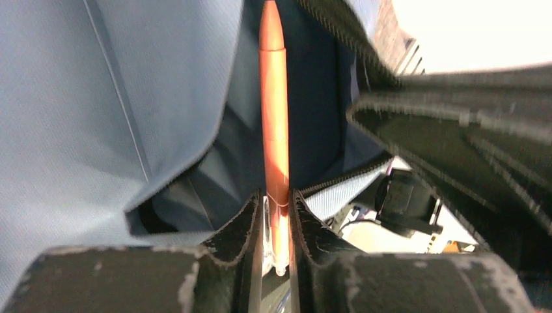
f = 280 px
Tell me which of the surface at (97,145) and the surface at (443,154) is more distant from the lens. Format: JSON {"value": "surface at (97,145)"}
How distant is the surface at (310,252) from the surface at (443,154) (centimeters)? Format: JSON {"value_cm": 5.7}
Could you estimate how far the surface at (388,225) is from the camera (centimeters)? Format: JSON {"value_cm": 38.9}
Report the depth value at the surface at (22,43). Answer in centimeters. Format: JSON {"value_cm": 9.2}
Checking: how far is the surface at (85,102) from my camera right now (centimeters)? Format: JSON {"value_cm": 11.1}
